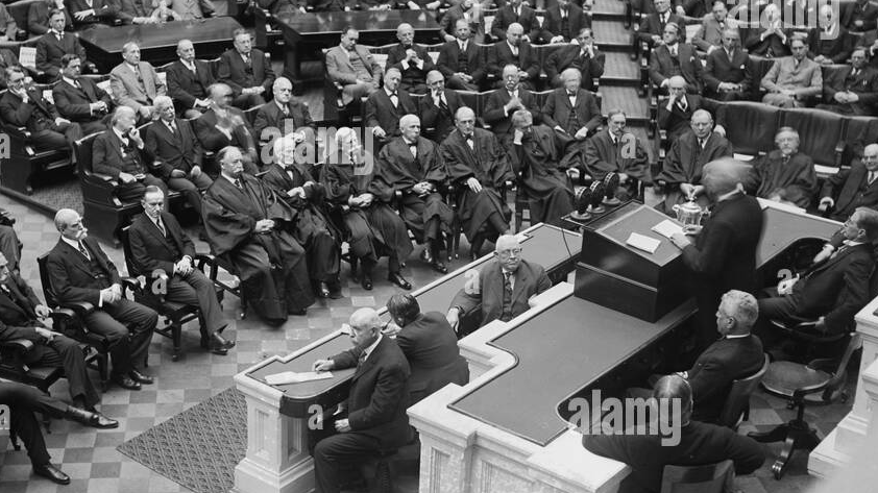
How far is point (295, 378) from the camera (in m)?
6.773
